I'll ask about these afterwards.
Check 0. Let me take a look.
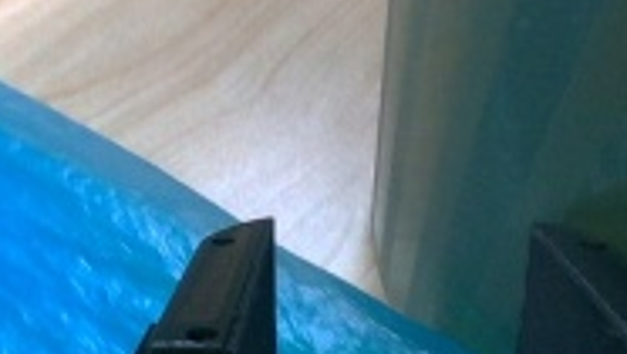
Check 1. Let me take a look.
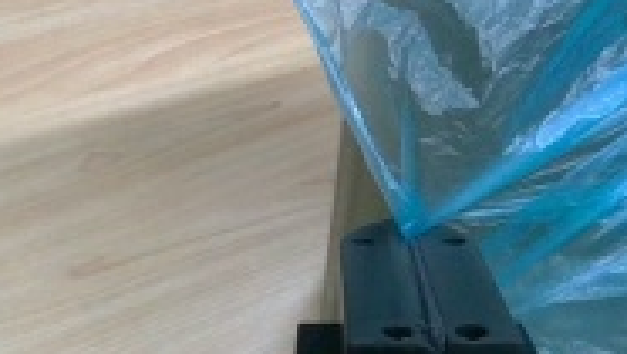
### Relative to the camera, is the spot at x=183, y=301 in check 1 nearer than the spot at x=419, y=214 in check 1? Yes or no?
no

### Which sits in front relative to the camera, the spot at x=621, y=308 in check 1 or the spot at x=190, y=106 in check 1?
It looks like the spot at x=621, y=308 in check 1 is nearer.

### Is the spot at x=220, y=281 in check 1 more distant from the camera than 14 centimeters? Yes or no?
yes

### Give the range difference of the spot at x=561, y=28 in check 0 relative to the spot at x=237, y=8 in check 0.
Just about -14.9 centimeters.

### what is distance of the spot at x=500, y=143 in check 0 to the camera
About 11.8 centimeters.

